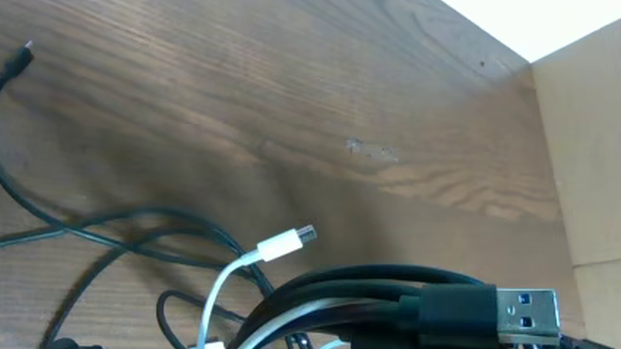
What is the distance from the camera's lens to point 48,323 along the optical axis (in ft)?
0.937

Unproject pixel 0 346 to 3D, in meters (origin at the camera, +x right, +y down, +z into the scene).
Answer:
(-0.176, 0.098, 0.267)

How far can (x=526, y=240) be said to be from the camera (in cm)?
72.7

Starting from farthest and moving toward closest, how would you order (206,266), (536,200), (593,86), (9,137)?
1. (593,86)
2. (536,200)
3. (206,266)
4. (9,137)

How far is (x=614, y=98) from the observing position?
32.12 inches

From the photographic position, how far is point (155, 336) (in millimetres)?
324

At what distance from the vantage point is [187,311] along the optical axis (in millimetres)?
344

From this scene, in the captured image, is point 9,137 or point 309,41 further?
point 309,41

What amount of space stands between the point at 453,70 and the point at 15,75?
0.587 metres

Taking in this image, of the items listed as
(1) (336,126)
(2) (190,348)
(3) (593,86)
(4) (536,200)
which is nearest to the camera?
(2) (190,348)

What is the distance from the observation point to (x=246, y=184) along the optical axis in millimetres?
412

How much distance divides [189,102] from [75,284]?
6.64 inches

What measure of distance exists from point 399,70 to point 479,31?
297 mm

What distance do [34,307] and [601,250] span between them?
831mm

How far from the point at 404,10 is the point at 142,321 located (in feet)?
1.785

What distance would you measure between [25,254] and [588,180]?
0.854 meters

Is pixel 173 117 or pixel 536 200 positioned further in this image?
pixel 536 200

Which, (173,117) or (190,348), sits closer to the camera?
(190,348)

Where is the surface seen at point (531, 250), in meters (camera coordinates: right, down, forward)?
(0.345, 0.119, 0.724)

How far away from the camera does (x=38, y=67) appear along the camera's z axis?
0.329 meters

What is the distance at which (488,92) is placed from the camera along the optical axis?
0.783 m

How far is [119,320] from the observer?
1.022 feet

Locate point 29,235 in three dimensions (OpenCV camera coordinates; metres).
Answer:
(-0.173, 0.038, 0.294)
